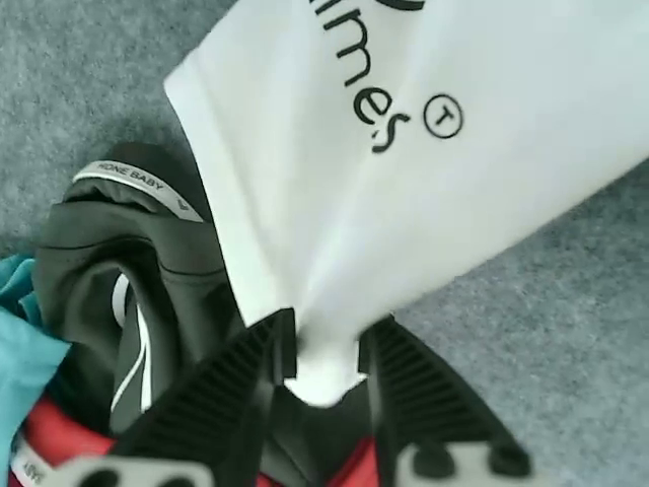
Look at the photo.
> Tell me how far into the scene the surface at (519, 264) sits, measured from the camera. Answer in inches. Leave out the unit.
7.3
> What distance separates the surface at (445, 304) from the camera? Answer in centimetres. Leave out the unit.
19.5
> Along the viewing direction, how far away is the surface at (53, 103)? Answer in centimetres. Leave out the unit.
20.7
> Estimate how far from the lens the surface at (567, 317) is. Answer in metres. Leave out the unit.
0.194
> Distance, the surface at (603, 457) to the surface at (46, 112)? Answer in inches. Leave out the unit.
12.2
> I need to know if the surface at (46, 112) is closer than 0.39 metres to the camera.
yes
